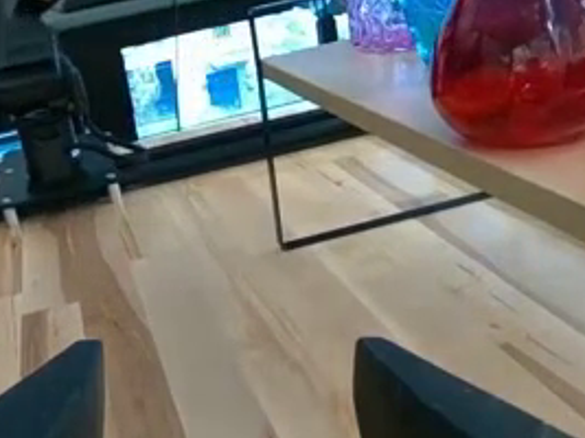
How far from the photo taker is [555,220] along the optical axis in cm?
23.5

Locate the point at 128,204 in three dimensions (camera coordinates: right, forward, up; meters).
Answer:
(-0.164, 0.692, 0.014)

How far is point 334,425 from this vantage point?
364 millimetres

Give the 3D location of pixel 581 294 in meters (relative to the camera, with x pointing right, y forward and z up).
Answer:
(0.168, 0.456, -0.046)

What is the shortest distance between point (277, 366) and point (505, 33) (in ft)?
0.772

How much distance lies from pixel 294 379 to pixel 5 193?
43.2cm

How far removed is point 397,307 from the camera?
462 millimetres

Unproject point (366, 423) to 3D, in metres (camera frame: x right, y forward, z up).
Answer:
(0.010, 0.102, -0.029)

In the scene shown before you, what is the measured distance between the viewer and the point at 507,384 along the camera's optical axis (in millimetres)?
383

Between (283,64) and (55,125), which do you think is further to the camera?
(55,125)

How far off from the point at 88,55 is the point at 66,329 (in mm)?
703

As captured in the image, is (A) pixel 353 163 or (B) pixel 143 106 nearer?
(A) pixel 353 163

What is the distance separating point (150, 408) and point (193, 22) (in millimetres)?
868

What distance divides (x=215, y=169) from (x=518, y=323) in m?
0.402

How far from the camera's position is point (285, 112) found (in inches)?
32.91

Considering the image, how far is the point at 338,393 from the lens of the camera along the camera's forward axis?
0.388 meters

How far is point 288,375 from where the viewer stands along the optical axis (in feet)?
1.334

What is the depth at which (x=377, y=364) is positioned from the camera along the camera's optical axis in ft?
0.324

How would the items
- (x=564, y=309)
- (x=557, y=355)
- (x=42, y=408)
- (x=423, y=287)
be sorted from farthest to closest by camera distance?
1. (x=423, y=287)
2. (x=564, y=309)
3. (x=557, y=355)
4. (x=42, y=408)

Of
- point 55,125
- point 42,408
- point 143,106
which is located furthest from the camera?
point 143,106

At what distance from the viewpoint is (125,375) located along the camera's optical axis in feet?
1.377

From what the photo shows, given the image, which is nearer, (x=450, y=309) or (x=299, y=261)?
(x=450, y=309)

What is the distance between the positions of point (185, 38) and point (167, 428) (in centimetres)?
88.1
